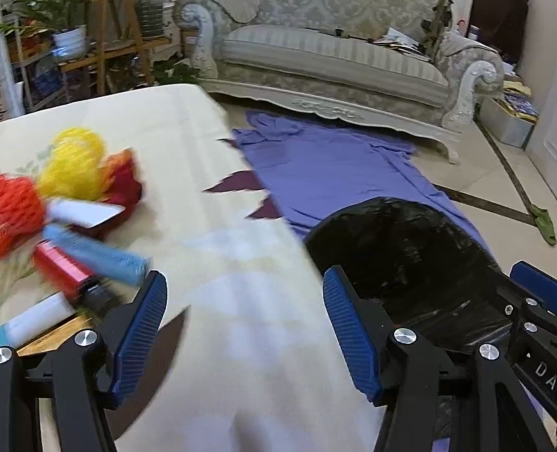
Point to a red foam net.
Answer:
(3,218)

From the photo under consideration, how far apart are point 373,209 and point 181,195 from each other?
22.4cm

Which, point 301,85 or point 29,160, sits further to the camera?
point 301,85

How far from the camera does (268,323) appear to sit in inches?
6.67

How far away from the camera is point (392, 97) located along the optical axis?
4.777ft

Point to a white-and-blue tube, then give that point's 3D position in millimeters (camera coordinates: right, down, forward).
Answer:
(22,325), at (-144, 63, 126)

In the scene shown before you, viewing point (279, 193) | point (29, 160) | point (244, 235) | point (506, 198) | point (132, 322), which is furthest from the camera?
point (506, 198)

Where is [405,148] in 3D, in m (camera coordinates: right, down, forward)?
(0.718, -0.417, 1.588)

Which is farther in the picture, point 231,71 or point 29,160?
point 231,71

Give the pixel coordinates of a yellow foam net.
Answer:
[73, 162]

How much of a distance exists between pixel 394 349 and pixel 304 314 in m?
0.104

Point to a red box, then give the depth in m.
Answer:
(61,270), 0.147 m

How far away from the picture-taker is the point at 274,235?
0.707ft

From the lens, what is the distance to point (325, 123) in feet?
5.487

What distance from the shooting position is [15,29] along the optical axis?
669 mm

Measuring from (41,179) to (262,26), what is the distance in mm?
1693

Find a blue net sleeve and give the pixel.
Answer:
[99, 253]

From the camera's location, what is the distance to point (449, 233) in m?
0.349

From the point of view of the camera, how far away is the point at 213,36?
143.9 cm

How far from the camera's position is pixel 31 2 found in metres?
0.711

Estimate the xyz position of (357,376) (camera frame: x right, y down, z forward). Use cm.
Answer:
(2.3, 4.3, 7.9)

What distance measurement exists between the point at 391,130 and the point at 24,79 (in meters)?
1.967

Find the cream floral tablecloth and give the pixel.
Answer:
(250, 293)
